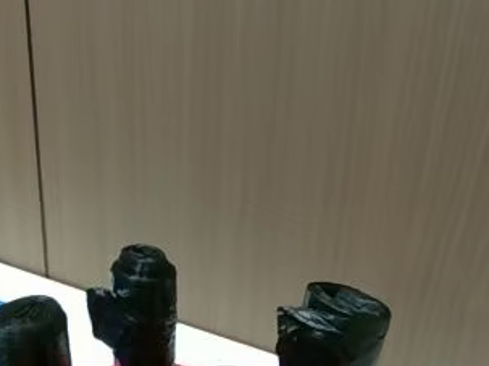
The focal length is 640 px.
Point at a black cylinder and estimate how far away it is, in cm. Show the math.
Pixel: (136, 311)
Opposite edges: (94, 332), (173, 332)
Size in pixels = 173 - 94 = 79 px
Real size ≈ 4.8 cm
Depth = focal length × real size / size in pixels = 640 × 4.8 / 79 = 38.9 cm
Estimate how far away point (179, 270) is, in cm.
61.6
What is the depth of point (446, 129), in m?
0.443
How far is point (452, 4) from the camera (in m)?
0.413
